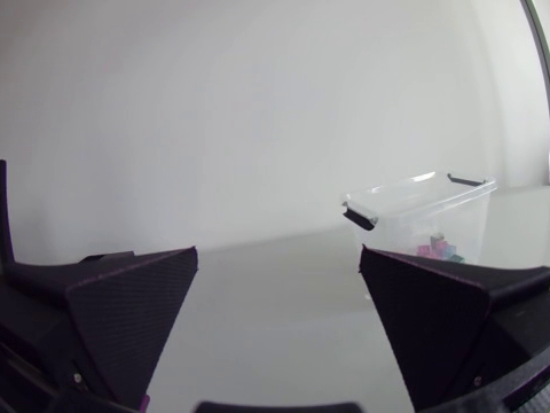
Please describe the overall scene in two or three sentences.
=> Two dark gripper fingers frame a pale surface in front of a plain, light-coloured wall. To the right stands a translucent plastic bin with dark handles, holding a few small coloured pieces at the bottom.
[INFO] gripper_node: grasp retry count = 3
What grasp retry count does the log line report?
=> 3 retries
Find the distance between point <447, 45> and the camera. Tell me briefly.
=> Point <447, 45> sits about 0.658 m away.
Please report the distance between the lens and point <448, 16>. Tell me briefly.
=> Close to 0.623 m.
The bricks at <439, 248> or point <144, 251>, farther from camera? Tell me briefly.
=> I think point <144, 251>.
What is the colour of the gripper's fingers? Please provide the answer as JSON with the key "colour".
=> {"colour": "black"}
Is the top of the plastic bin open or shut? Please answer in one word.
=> Open
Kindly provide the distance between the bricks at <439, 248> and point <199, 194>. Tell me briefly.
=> Just about 0.672 m.
